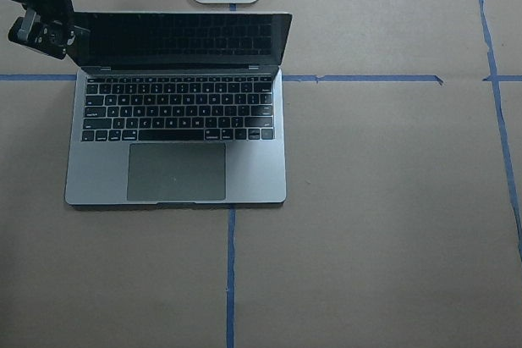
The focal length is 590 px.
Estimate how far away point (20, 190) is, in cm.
83.0
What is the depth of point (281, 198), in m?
0.826
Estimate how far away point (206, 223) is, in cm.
82.0
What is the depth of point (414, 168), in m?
0.853
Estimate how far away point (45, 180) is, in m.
0.835
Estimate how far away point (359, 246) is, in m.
0.810
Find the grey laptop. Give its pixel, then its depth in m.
(168, 107), 0.867 m
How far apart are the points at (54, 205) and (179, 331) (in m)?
0.247
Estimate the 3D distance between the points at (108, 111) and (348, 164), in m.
0.356
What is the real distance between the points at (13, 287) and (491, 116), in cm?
71.9
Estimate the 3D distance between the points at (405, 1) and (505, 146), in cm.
27.7
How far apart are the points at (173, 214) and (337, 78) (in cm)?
31.9
